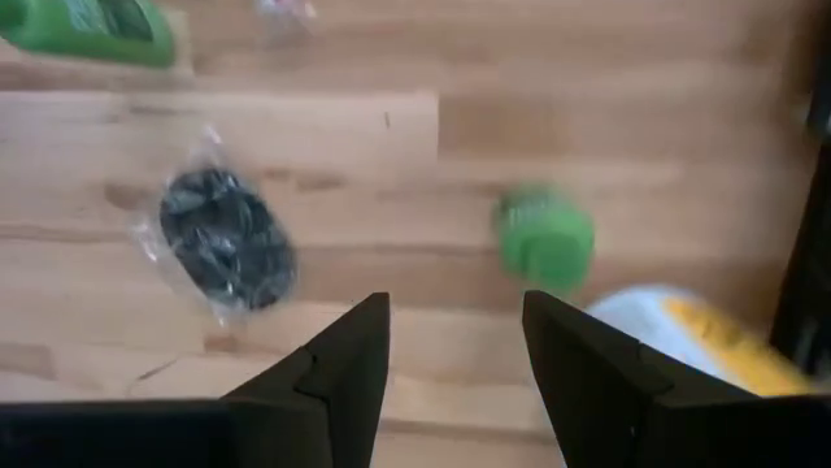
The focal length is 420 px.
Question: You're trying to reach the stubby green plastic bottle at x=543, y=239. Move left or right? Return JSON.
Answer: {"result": "right"}

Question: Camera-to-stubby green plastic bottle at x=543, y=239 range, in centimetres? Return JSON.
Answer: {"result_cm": 15.2}

